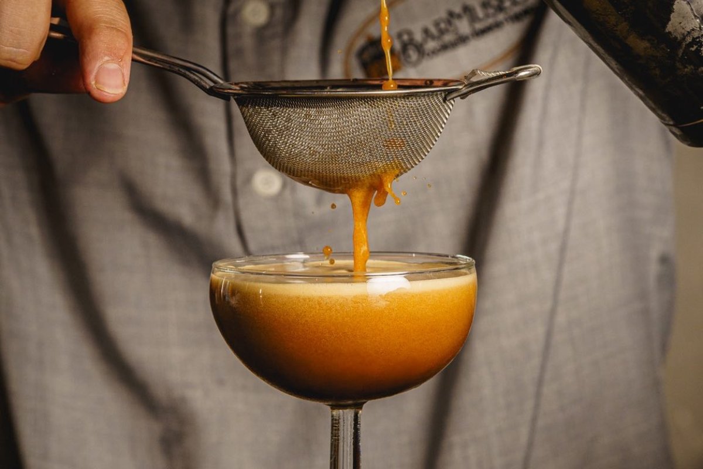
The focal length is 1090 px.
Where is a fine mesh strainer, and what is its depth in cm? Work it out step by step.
Location: (337, 119)
Edge pixels: (49, 35), (538, 74)
Apparent span = √((538 - 49)² + (74 - 35)²) = 491 px
True span ≈ 18.2 cm
Distance from the camera = focal length · true span / apparent span = 1090 · 18.2 / 491 = 40.4 cm
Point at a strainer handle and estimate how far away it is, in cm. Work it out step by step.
Location: (158, 62)
Edge pixels: (50, 25), (228, 95)
Apparent span = √((228 - 50)² + (95 - 25)²) = 191 px
True span ≈ 6.8 cm
Distance from the camera = focal length · true span / apparent span = 1090 · 6.8 / 191 = 38.8 cm
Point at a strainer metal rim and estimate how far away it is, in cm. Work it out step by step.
Location: (338, 88)
Edge pixels: (212, 88), (465, 84)
Apparent span = √((465 - 212)² + (88 - 84)²) = 253 px
True span ≈ 9.3 cm
Distance from the camera = focal length · true span / apparent span = 1090 · 9.3 / 253 = 40.1 cm
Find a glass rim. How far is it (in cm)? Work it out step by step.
Location: (282, 257)
Edge pixels: (213, 265), (474, 264)
Apparent span = √((474 - 213)² + (265 - 264)²) = 261 px
True span ≈ 9.3 cm
Distance from the camera = focal length · true span / apparent span = 1090 · 9.3 / 261 = 38.8 cm
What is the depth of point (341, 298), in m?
0.351
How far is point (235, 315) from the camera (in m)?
0.367
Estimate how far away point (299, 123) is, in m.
0.404
